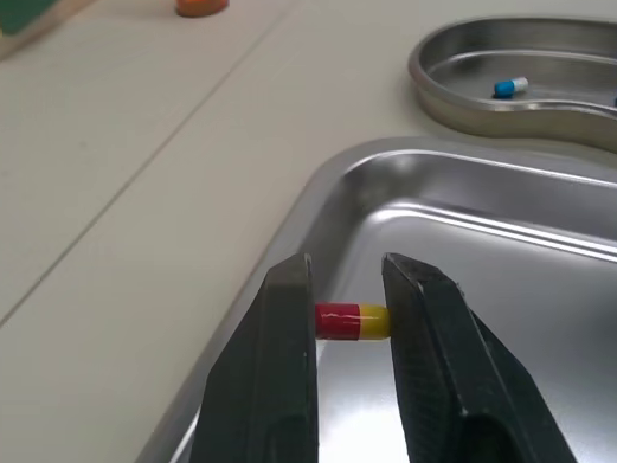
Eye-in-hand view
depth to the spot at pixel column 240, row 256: 205 mm
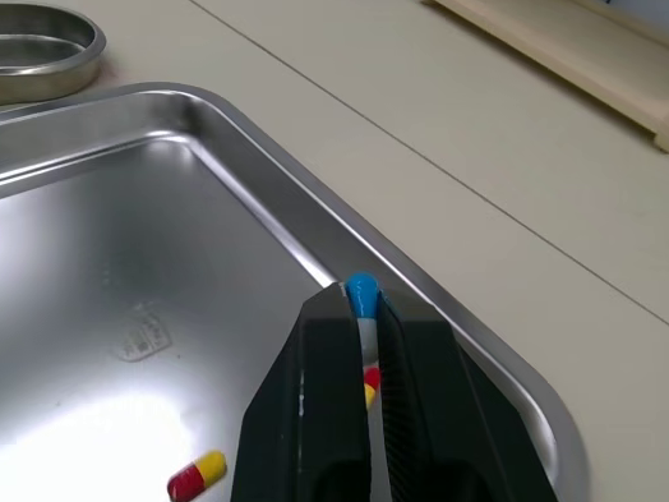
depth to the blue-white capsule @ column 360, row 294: 99 mm
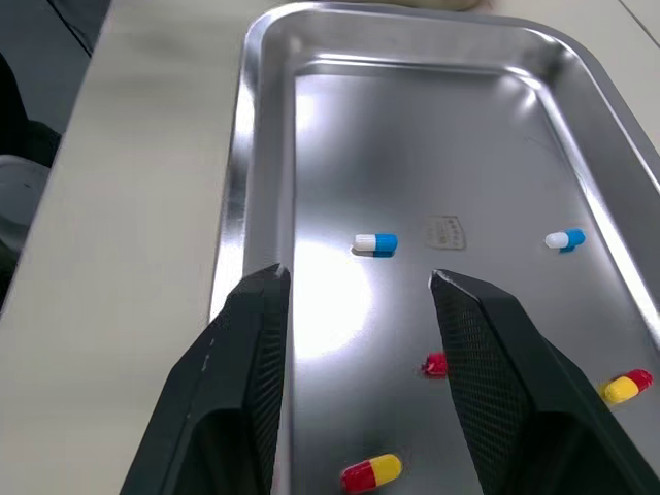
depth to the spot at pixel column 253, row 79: 197 mm
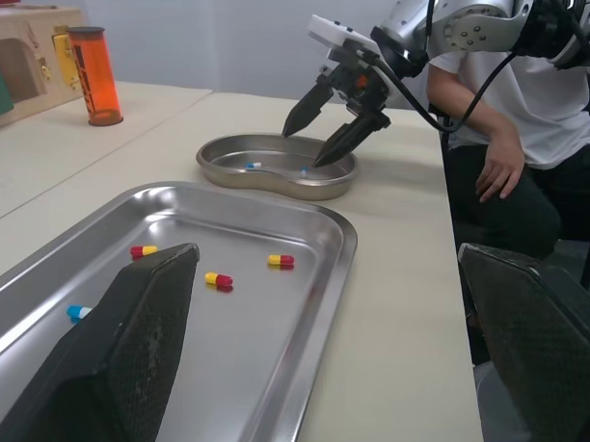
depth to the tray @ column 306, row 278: 283 mm
